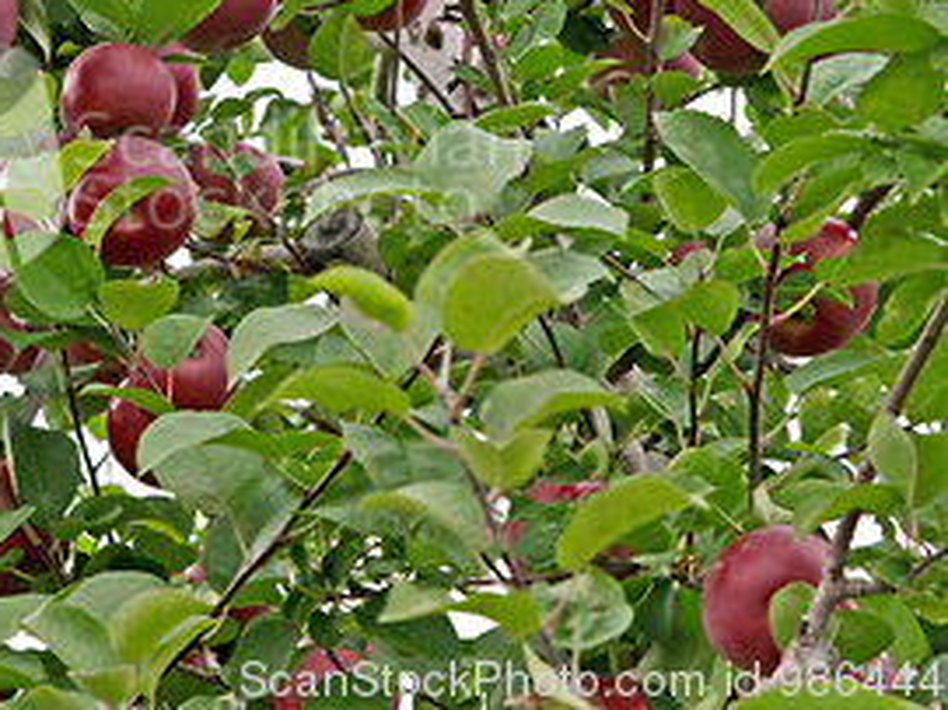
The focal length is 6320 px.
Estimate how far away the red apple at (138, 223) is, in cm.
372.8
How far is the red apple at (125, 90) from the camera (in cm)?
374.6
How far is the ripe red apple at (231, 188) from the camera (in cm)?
409.4
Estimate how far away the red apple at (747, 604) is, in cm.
355.9
